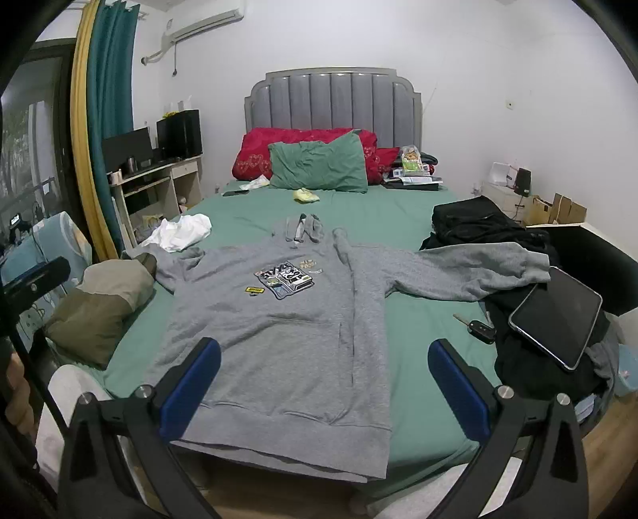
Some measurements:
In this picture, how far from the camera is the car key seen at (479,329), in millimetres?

413mm

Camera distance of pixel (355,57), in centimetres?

148.2cm

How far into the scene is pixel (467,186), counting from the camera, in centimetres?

200.0cm

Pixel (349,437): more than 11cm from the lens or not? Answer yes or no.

yes

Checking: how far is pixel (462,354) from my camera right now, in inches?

15.0in

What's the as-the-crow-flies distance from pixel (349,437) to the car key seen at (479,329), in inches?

13.3in

